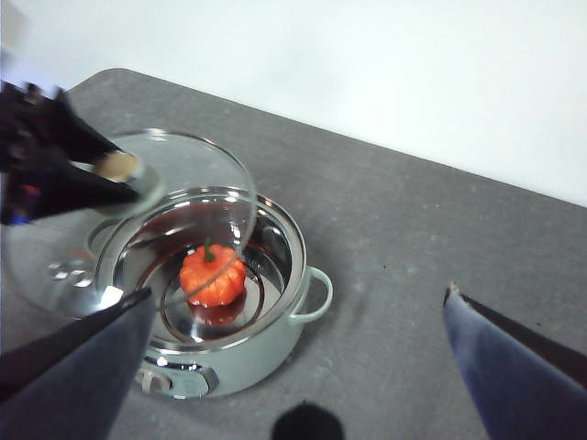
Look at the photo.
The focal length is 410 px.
depth to the surface at [201, 59] = 900 millimeters.
camera range to the surface at [362, 107] = 820 millimeters.
deeper object, the pumpkin near [214, 275] vs the surface at [298, 27] = The surface at [298, 27].
measured distance the pumpkin near [214, 275] to the surface at [354, 269] = 246 millimeters.
the surface at [58, 155] distance from viewpoint = 331 millimeters.
the surface at [281, 67] camera depth = 831 millimeters.
depth to the surface at [354, 269] = 645 millimeters.
depth of the surface at [490, 385] = 105 millimeters.
